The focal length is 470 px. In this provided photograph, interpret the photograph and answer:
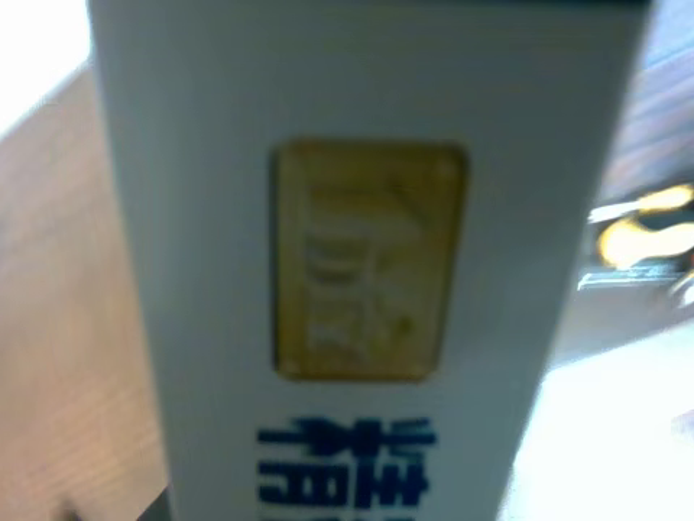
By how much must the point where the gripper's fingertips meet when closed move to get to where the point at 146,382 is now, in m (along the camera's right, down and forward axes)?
(-0.158, 0.065, 0.278)

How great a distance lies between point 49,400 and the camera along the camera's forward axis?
0.391 m

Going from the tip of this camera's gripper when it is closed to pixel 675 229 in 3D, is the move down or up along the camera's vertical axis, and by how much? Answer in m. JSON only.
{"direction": "up", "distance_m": 0.054}

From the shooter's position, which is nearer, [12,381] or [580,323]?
[580,323]

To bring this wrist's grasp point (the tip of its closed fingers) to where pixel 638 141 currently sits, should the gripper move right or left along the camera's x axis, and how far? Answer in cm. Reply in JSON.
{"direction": "right", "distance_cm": 19.8}

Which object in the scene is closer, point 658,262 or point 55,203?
point 658,262

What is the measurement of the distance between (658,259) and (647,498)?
147 mm

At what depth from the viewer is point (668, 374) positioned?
0.976 feet

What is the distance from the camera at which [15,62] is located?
38.0cm

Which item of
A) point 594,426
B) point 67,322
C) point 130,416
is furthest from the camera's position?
point 67,322

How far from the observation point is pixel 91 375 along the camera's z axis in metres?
0.385

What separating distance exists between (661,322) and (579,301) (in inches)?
1.91

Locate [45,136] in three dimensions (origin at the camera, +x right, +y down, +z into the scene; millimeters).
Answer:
(-284, -117, 427)

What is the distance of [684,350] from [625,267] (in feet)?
0.199

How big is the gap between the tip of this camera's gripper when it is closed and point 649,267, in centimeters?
29.2

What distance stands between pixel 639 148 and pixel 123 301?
40.4cm

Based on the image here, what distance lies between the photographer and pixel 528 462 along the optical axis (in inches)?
12.10

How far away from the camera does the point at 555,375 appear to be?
311 mm

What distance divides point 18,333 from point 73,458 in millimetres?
123

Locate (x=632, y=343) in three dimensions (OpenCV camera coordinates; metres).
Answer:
(0.181, 0.053, 0.304)

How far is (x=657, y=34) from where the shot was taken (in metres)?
0.324

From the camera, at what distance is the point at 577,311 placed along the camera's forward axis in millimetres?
314

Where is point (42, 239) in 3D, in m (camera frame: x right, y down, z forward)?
(-0.278, -0.019, 0.414)

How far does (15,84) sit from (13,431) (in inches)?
12.00

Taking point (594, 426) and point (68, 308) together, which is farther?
point (68, 308)

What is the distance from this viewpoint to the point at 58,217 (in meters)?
0.413

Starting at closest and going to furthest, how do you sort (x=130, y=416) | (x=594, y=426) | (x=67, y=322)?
(x=594, y=426) → (x=130, y=416) → (x=67, y=322)
